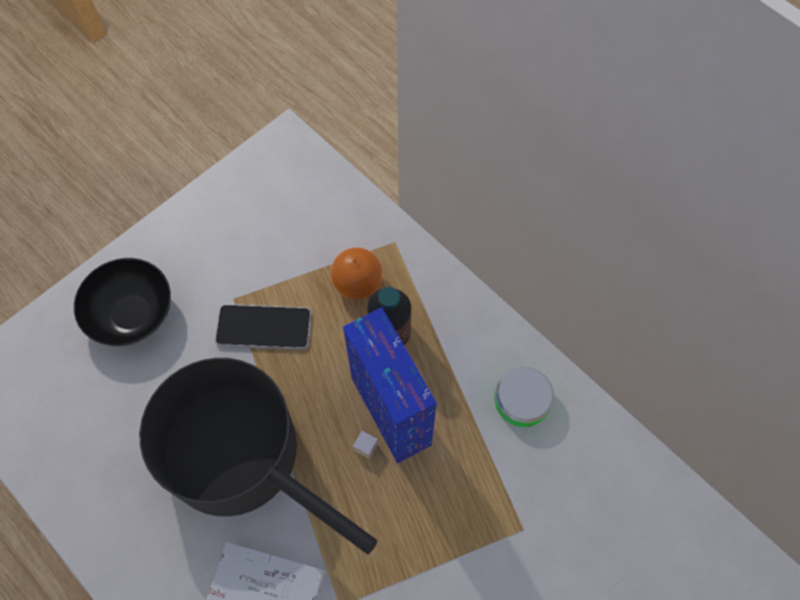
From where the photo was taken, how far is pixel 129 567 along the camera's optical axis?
1.165m

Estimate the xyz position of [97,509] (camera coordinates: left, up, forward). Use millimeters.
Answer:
(429, -297, 1198)

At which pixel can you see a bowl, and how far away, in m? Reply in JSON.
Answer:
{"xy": [122, 302], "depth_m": 1.326}

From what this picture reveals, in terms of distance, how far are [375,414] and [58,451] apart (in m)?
0.469

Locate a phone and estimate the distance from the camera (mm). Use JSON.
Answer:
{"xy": [263, 327], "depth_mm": 1302}

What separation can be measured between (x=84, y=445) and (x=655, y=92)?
0.958 meters

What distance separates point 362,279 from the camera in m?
1.270

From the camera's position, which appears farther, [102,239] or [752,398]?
[102,239]

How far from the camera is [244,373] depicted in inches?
47.49

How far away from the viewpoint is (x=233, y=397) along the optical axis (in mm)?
1260

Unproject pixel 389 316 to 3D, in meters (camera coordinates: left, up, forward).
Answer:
(0.015, -0.023, 1.202)

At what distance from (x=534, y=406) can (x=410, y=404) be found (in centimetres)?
25.7

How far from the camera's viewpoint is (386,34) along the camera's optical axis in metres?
2.480

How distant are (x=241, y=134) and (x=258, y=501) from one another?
1405 mm

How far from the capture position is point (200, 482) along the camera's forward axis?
1.208 metres

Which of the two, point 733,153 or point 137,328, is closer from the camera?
point 733,153

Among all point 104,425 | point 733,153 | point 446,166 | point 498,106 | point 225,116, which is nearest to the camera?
point 733,153

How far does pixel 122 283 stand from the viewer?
133.1 cm

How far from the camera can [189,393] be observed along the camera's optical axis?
123.0cm
